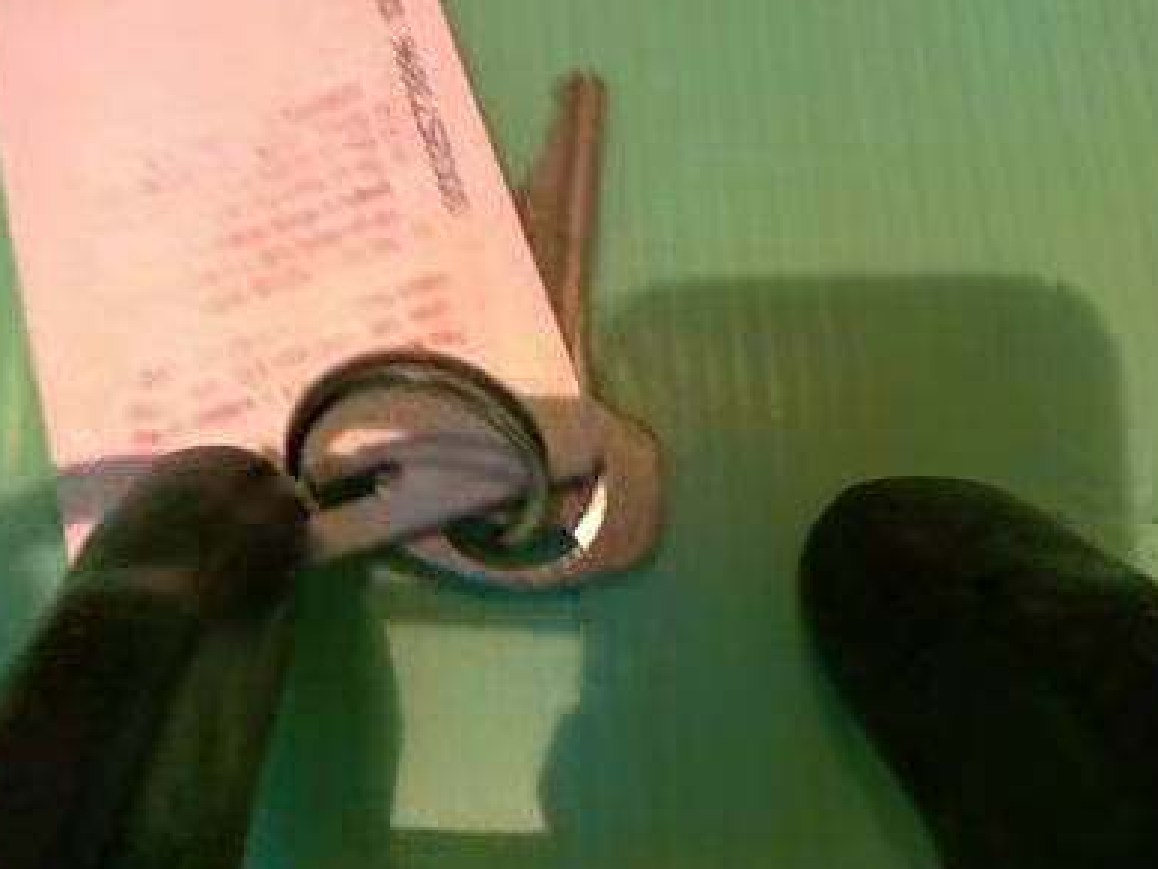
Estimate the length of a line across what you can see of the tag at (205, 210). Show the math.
Real size ≈ 4.9 cm
Edge pixels: (19, 277), (478, 112)
Size in pixels = sqrt((478 - 19)^2 + (277 - 112)^2) = 488 px
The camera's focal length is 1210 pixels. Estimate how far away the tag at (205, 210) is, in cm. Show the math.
Depth = focal length * real size / size in pixels = 1210 * 4.9 / 488 = 12.1 cm
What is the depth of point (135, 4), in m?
0.129
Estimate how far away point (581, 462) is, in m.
0.106
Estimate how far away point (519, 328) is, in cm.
11.0
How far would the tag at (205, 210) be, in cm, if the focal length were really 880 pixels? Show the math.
Depth = focal length * real size / size in pixels = 880 * 4.9 / 488 = 8.8 cm
